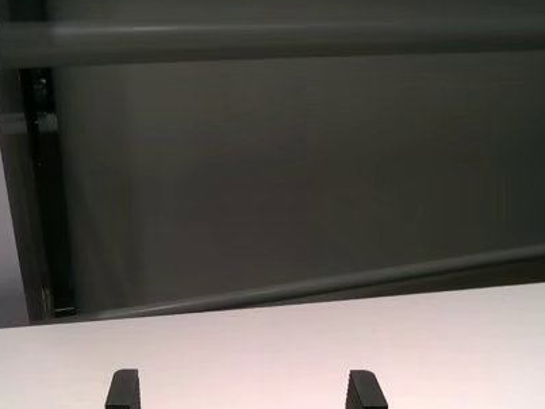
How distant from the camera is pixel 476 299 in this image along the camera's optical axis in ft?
1.601

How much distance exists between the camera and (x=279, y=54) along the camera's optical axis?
66.6 centimetres

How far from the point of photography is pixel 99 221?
2.763 ft

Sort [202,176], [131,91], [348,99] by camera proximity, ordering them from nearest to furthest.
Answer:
[131,91]
[202,176]
[348,99]

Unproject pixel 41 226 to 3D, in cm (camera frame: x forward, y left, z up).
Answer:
(79.3, 36.1, -3.4)

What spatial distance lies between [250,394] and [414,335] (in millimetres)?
152

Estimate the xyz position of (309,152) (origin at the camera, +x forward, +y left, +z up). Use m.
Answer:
(0.939, -0.061, 0.089)

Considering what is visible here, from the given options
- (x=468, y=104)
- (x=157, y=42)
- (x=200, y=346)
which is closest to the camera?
(x=200, y=346)

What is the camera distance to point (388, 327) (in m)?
0.436

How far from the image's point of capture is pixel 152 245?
879 mm

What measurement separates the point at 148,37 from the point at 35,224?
32.2cm

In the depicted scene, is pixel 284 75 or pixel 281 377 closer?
pixel 281 377

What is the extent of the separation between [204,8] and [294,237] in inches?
16.33

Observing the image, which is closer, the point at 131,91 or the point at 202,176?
the point at 131,91

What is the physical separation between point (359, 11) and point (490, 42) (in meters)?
0.239

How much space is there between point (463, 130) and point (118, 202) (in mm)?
653

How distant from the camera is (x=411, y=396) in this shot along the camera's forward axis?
1.142 feet

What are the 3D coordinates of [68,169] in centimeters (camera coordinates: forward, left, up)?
(81.7, 32.4, 5.5)

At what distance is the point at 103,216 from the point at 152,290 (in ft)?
0.520

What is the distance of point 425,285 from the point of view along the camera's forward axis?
2.982ft

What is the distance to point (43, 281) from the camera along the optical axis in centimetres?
74.0

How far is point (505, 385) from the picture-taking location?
0.364 m

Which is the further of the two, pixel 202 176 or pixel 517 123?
pixel 517 123
